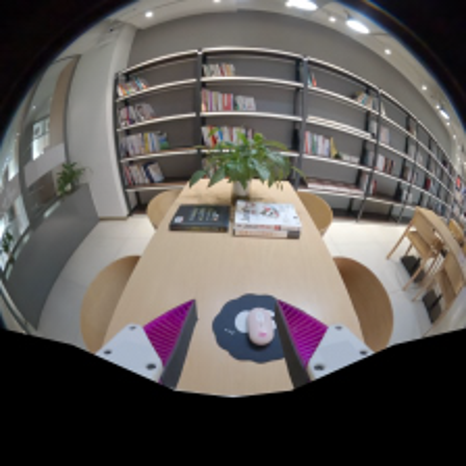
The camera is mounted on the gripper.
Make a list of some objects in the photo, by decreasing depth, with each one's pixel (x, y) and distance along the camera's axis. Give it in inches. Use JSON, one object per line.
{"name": "white book", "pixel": [154, 169], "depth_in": 82.9}
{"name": "white book", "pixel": [248, 105], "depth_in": 64.5}
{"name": "wooden chair", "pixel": [159, 206], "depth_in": 41.7}
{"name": "wooden chair", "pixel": [319, 211], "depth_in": 40.7}
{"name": "black book", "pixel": [190, 217], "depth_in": 30.2}
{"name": "white book", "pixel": [250, 215], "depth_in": 29.4}
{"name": "wooden desk", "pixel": [209, 269], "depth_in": 22.5}
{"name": "wooden chair", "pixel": [105, 292], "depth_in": 21.3}
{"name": "wooden chair", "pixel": [369, 296], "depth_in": 20.7}
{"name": "black mouse pad", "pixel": [229, 329], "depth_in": 15.8}
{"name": "pink computer mouse", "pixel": [261, 329], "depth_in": 14.4}

